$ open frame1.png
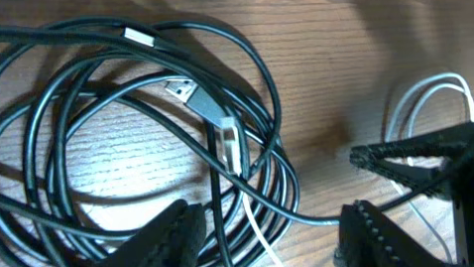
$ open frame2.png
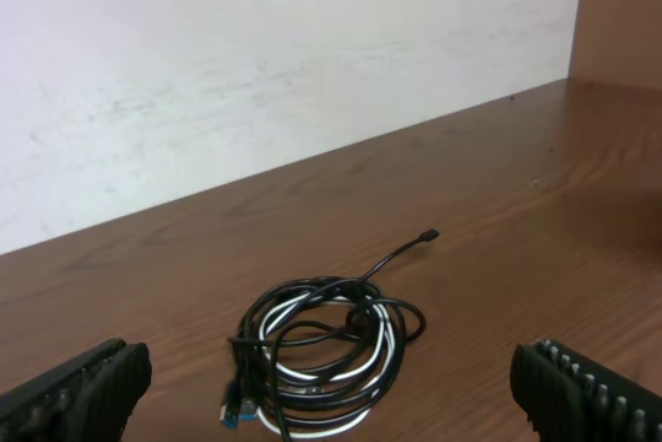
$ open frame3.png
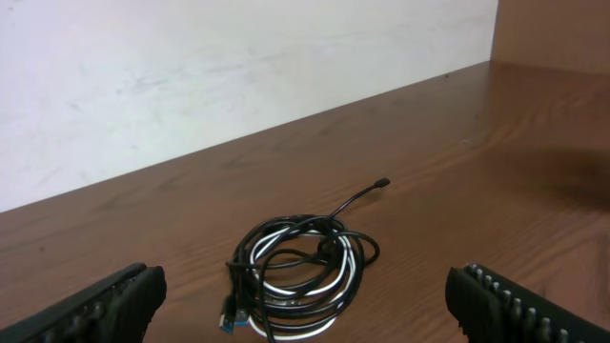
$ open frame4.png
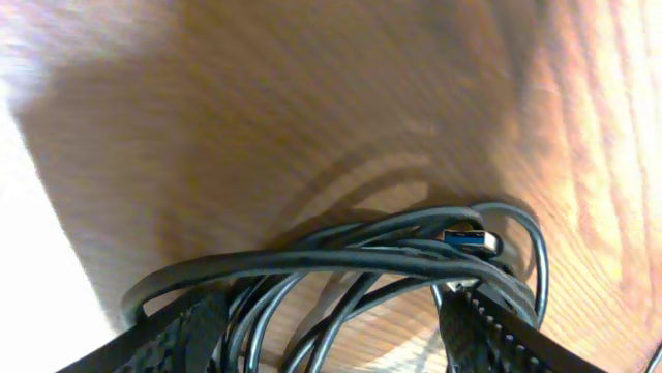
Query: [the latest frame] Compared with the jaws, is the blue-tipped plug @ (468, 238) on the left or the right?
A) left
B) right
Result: B
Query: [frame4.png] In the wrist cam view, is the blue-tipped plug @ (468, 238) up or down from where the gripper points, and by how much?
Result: 0.005 meters up
